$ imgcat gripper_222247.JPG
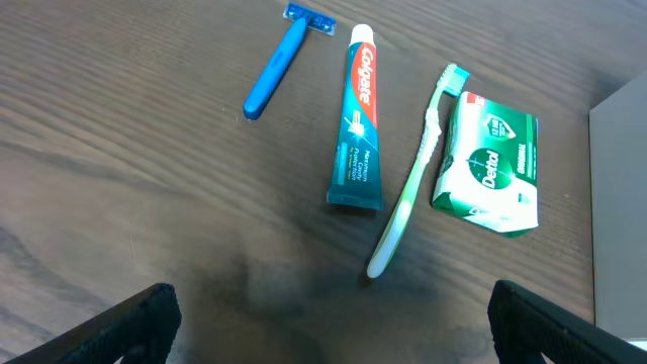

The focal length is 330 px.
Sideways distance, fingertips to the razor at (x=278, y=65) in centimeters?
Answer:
3.2 centimetres to the left.
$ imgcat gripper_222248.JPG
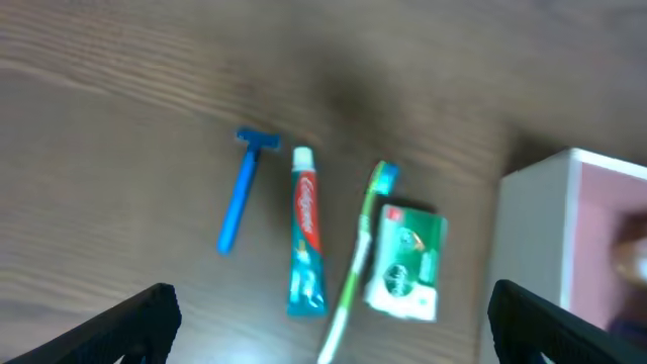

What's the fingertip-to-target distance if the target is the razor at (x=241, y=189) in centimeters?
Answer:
Approximately 21.2 centimetres.
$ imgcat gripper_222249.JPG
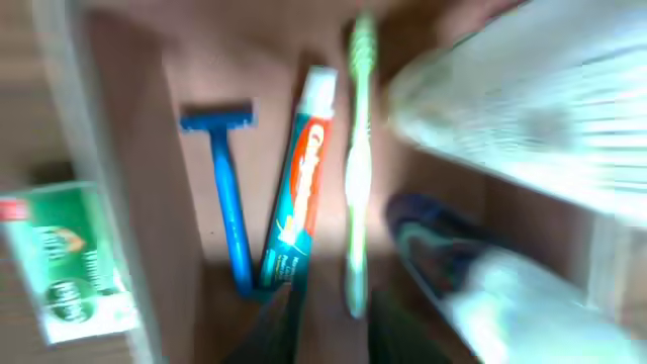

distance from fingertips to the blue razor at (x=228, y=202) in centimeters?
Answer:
11.6 centimetres, roughly.
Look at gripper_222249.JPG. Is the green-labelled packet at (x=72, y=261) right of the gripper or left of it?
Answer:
Left, that's it.
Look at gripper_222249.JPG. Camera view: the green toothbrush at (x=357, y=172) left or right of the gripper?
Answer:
Right, I think.
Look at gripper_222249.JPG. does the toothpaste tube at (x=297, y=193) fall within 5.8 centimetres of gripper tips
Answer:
No.
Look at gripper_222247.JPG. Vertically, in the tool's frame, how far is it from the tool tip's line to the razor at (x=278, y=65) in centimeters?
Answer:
I'd say 4.5 centimetres up.
